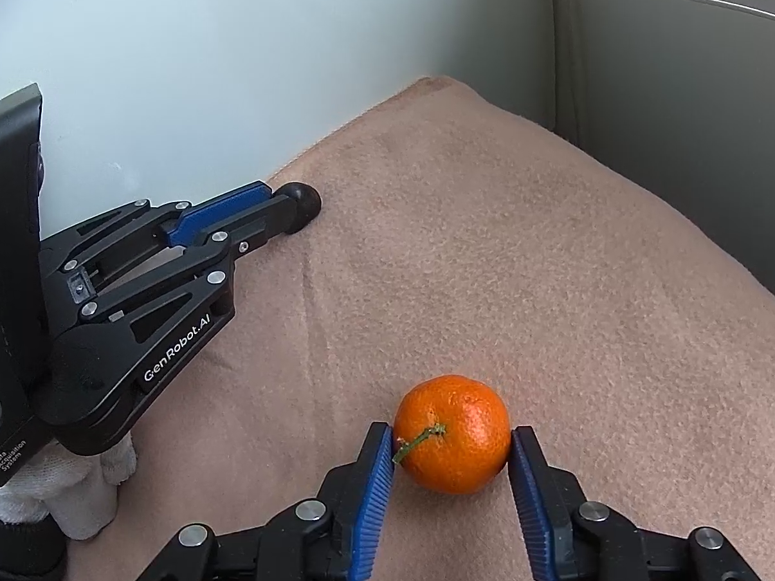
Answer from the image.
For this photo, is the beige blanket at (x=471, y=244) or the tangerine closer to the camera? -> the tangerine
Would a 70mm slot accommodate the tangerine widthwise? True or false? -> true
